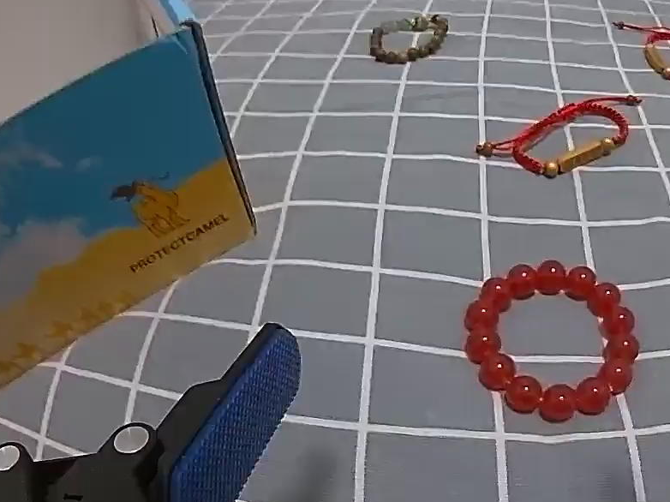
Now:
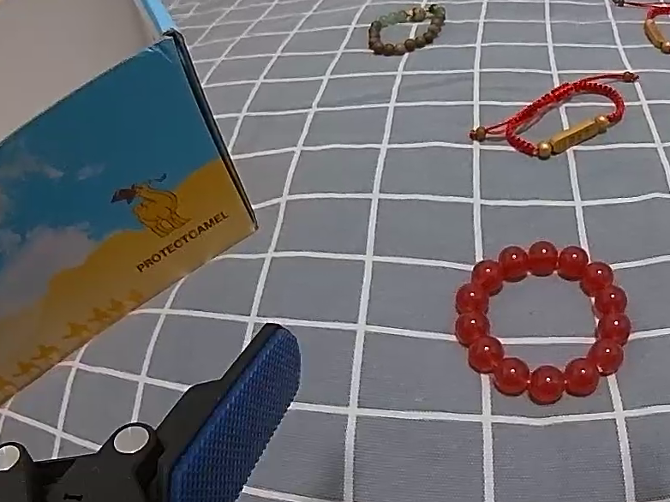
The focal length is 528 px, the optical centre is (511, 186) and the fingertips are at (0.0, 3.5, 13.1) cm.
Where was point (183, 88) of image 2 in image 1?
[196, 83]
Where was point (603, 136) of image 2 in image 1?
[607, 158]
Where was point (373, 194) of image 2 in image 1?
[378, 204]
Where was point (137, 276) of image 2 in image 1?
[129, 277]
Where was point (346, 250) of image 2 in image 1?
[352, 261]
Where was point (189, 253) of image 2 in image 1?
[185, 256]
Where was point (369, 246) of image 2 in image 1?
[376, 257]
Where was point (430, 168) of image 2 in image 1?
[436, 181]
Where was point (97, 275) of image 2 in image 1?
[88, 273]
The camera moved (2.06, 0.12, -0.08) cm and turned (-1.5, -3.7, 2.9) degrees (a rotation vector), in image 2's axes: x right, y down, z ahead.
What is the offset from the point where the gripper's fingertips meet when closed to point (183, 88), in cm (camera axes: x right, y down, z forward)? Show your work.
In image 1: (196, 83)
Lens distortion: too large to triangulate
Depth ≈ 17.8 cm
Right of the camera ≈ -13.0 cm
Down from the camera ≈ -3.9 cm
Offset = (right, down, depth) − fingertips = (-13.0, -3.9, 17.8) − (0.0, 3.5, 13.1) = (-13.0, -7.4, 4.7) cm
Between the fingers? no
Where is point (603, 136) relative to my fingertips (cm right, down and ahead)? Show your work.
In image 1: (607, 158)
Lens distortion: small
Without the rotation = (607, 158) rotated by (1.5, 3.7, -2.9) degrees = (641, 138)
Parallax in x = 641 − 603 = 38 px
Pixels from centre = 641 − 511 = 130 px
Depth = (focal length × move right − pixels from centre × move ahead) / parallax = (528 × 2.06 − 130 × (-0.08)) / 38 = (1087.68 − (-10.4)) / 38 = 1098.08 / 38 = 28.9 cm
Right of the camera = (x − centre x) × depth / focal length = (603 − 511) × 28.9 / 528 = 5.0 cm
Down from the camera = (y − centre y) × depth / focal length = (136 − 186) × 28.9 / 528 = -2.7 cm
Offset = (right, down, depth) − fingertips = (5.0, -2.7, 28.9) − (0.0, 3.5, 13.1) = (5.0, -6.2, 15.8) cm
Between the fingers? no
